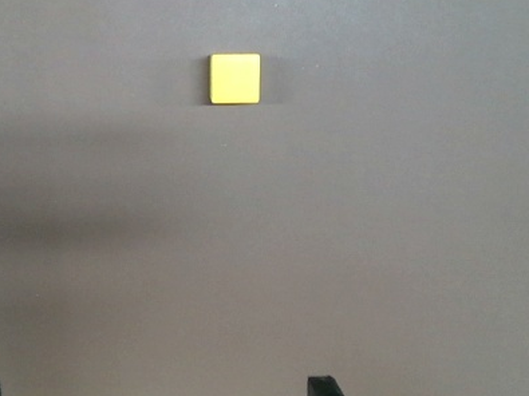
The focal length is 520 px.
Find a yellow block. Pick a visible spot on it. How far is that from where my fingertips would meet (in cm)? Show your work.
Where the fingertips would meet: pixel (155, 385), depth: about 16.4 cm
Yellow block: pixel (235, 71), depth: about 55.4 cm
Ahead = object depth - fingertip depth = 55.4 - 16.4 = 39.0 cm
Right of the fingertips: about 5.9 cm
Down from the fingertips: about -19.4 cm
Distance = sqrt(ahead^2 + right^2 + down^2) = sqrt(39.0^2 + 5.9^2 + (-19.4)^2) = 44.0 cm
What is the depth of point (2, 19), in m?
0.569
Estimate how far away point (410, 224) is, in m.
0.631
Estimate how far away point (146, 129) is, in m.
0.602
